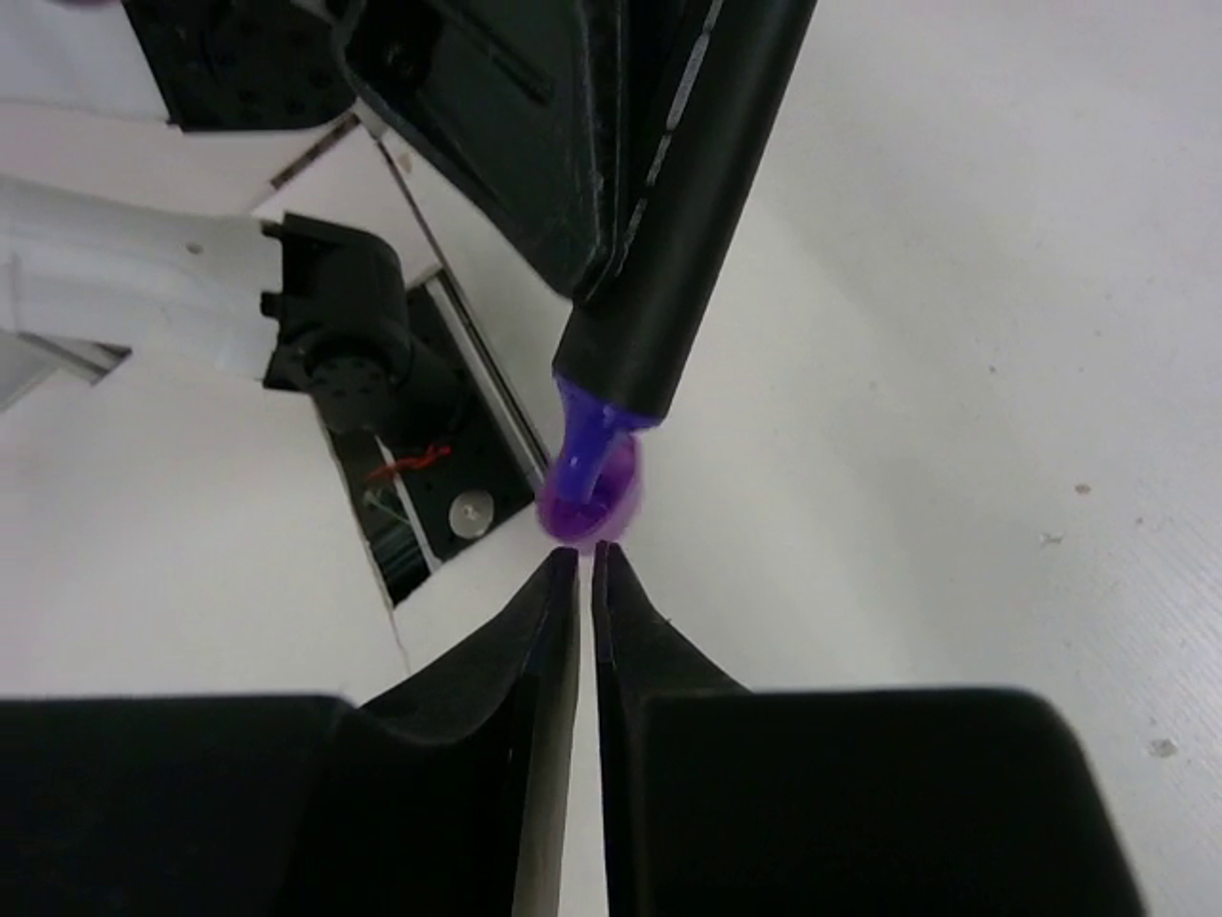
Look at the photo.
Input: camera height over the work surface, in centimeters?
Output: 36.9 centimetres
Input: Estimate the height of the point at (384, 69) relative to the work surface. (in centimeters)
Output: 28.0 centimetres
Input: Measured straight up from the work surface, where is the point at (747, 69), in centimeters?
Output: 28.4 centimetres
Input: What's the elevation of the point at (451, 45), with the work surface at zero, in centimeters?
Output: 27.9 centimetres
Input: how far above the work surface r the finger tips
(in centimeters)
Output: 23.5 centimetres
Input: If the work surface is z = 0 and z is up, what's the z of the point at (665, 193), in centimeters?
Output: 27.8 centimetres
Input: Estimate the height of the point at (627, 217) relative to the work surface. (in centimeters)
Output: 27.4 centimetres
